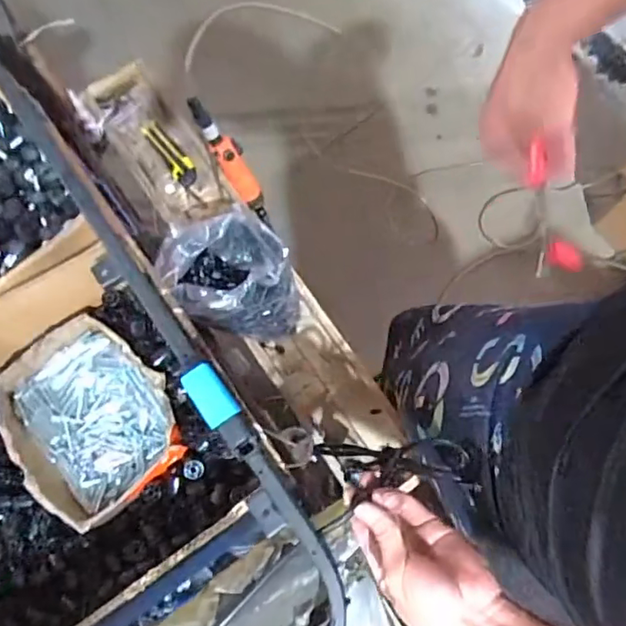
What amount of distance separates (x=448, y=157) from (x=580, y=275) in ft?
1.60

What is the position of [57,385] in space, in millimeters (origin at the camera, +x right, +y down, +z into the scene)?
(-299, 85, 670)

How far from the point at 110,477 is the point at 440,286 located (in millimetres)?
1161

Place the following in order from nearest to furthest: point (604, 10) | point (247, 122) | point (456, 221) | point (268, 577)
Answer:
point (604, 10) → point (268, 577) → point (456, 221) → point (247, 122)

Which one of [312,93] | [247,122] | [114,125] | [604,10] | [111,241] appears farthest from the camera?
[312,93]

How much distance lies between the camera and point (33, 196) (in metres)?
0.68

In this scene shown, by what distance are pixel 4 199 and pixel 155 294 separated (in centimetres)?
31.1

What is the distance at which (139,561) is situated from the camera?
0.61 m

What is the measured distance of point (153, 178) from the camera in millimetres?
993

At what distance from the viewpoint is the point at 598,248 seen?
1471mm

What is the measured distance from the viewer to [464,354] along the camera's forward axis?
60.3 centimetres

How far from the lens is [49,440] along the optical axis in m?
0.66

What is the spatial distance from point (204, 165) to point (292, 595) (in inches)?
28.12

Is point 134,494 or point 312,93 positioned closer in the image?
point 134,494

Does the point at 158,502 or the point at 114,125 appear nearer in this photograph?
the point at 158,502

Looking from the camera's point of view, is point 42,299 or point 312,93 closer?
point 42,299

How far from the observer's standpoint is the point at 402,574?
429 mm

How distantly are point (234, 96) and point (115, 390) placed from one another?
134.4cm

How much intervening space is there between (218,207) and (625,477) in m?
0.80

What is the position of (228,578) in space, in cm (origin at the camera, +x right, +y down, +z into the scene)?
(-7.6, 23.7, 50.3)

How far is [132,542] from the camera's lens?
0.61 m

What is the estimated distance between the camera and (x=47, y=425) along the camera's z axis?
0.66 m

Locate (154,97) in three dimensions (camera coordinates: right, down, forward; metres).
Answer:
(-0.285, -0.390, 1.039)
